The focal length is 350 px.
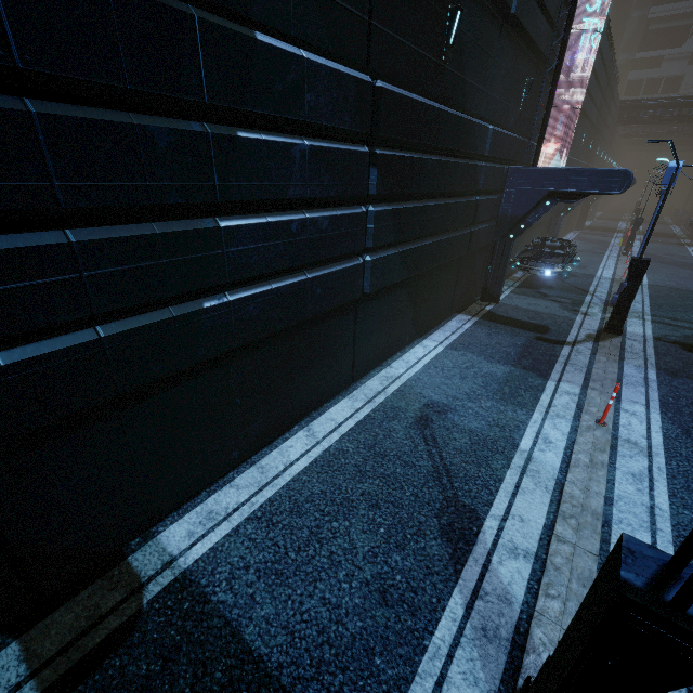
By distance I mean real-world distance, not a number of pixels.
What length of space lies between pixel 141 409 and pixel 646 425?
9.44 m

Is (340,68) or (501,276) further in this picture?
(501,276)

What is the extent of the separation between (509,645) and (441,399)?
4.64 metres

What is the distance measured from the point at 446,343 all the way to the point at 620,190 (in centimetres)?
711

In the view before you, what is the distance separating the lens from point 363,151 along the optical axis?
5.76 meters

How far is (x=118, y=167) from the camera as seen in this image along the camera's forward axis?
314 cm

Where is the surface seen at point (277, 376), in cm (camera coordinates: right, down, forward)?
(-120, 52, 604)

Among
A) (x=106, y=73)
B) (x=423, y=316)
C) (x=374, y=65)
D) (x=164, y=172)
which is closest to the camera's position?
(x=106, y=73)

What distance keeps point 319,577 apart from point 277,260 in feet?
13.9

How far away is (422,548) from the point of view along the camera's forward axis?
15.6ft

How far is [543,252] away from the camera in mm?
15719

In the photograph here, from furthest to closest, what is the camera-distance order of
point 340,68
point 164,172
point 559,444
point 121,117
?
1. point 559,444
2. point 340,68
3. point 164,172
4. point 121,117

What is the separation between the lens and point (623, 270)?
20.2m

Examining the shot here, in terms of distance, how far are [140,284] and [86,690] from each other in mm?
4005

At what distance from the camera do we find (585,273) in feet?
63.1

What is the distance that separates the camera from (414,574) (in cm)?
444

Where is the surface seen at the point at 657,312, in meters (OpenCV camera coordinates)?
(12.39, -1.36, 13.79)

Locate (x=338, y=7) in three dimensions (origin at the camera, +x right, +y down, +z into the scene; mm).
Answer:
(-112, -4684, 4781)

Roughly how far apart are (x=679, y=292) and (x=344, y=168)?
753 inches

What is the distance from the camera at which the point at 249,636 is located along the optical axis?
3793mm

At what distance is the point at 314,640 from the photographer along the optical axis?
3.78 metres

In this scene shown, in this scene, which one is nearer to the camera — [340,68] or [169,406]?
[169,406]

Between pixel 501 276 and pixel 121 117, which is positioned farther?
pixel 501 276
